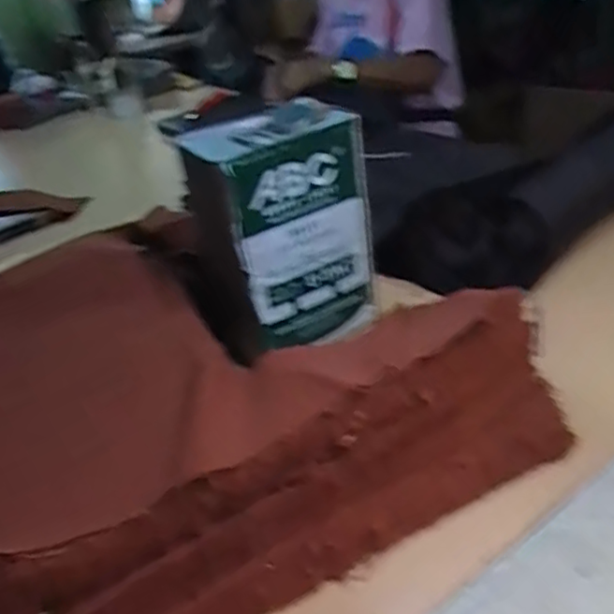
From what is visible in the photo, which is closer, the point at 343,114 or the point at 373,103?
the point at 343,114

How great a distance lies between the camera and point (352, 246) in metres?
0.654

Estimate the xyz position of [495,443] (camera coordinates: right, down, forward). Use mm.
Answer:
(148, 107, 509)

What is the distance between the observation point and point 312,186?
1.993ft

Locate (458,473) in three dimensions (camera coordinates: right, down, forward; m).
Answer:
(0.116, 0.127, 0.497)

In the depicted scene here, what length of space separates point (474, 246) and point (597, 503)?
1.119ft

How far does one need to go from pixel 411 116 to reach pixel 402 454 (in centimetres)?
106.5

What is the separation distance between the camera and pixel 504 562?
0.436m

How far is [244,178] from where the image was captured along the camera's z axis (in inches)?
21.89

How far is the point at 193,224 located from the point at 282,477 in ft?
1.109

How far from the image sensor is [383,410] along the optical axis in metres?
0.480

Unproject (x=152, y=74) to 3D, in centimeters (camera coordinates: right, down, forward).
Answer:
(-41.3, -62.0, 173.1)

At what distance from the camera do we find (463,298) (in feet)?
1.911

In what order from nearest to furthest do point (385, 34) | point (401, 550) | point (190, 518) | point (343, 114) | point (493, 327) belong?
point (190, 518) → point (401, 550) → point (493, 327) → point (343, 114) → point (385, 34)

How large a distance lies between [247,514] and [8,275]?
17.98 inches

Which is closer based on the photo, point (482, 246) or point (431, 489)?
point (431, 489)

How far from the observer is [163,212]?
81.2 cm

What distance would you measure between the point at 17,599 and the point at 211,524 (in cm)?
12.0

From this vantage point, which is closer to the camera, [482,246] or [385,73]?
[482,246]

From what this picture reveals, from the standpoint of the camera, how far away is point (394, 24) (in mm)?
1336

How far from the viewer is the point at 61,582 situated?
1.271 feet

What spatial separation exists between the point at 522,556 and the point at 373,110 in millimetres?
1107

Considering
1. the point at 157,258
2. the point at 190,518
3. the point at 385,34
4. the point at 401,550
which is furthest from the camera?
the point at 385,34
